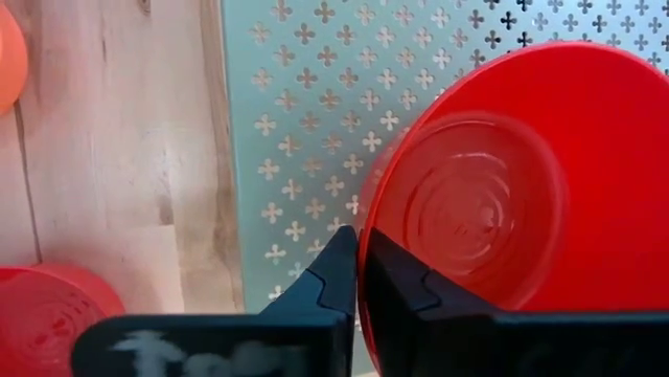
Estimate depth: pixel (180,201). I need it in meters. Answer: 0.246 m
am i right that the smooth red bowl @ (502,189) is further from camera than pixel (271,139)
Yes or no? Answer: no
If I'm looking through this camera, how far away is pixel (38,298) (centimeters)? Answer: 22.6 cm
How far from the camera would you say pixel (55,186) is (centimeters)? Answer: 22.7 cm
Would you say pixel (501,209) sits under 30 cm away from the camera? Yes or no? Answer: yes
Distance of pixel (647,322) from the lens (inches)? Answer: 1.3 in
